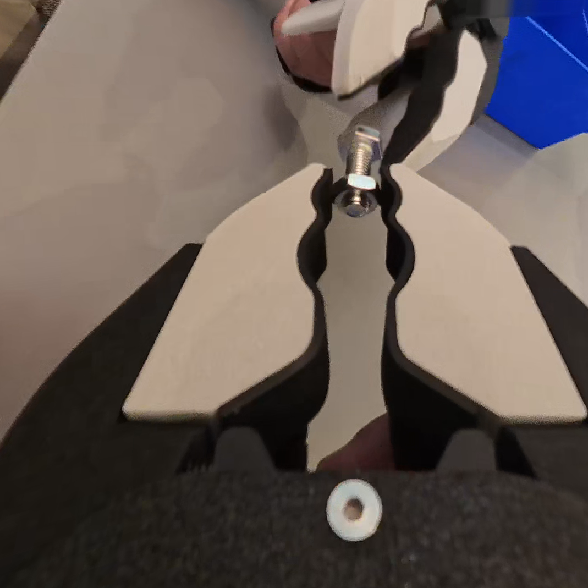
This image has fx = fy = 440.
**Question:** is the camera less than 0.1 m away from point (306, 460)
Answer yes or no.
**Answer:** No

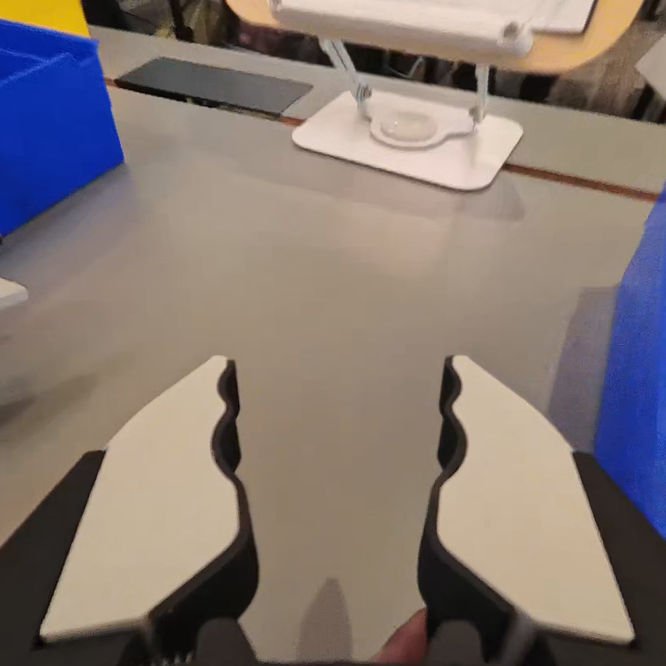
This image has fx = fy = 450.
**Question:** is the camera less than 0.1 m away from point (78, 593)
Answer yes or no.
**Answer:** Yes

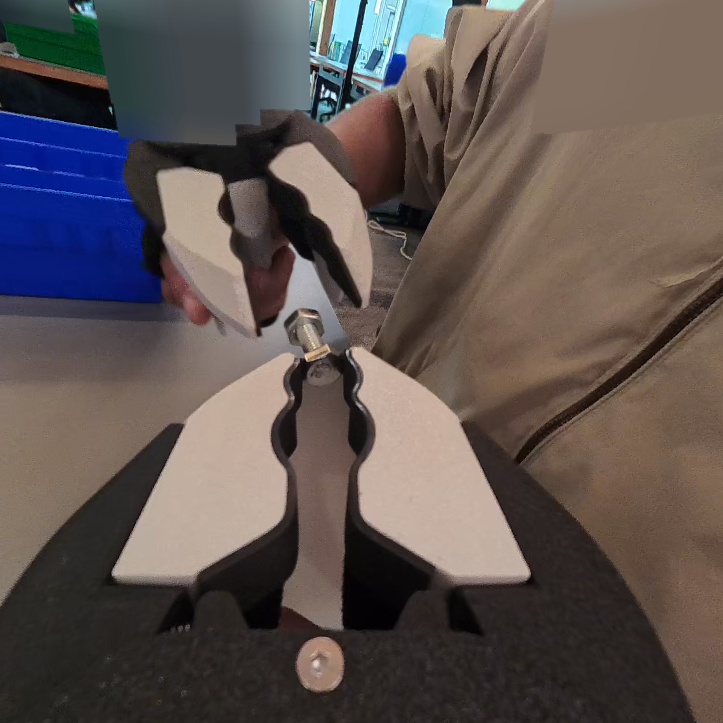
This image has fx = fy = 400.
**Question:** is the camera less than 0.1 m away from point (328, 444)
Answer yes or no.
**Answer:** No

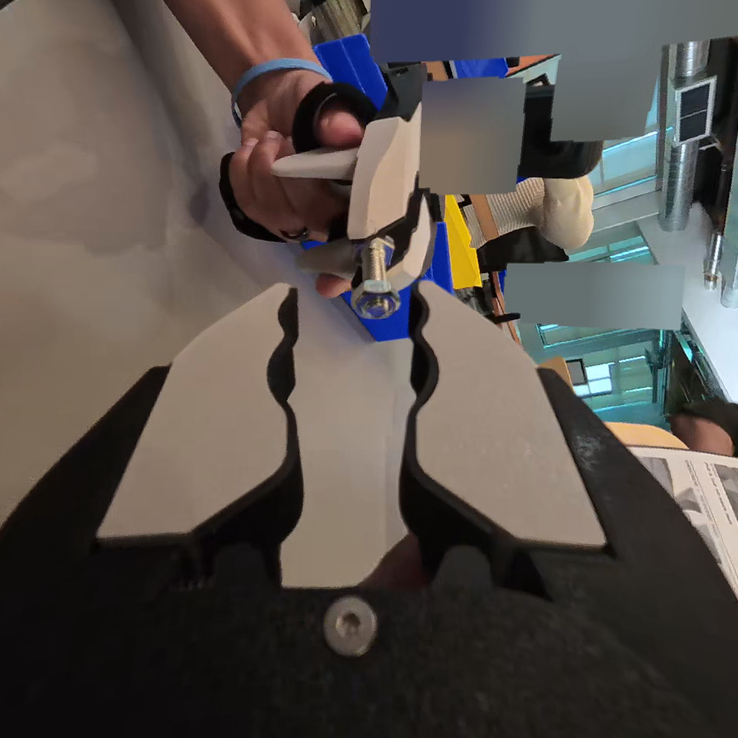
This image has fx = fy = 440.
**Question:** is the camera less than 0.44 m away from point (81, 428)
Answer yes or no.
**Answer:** Yes

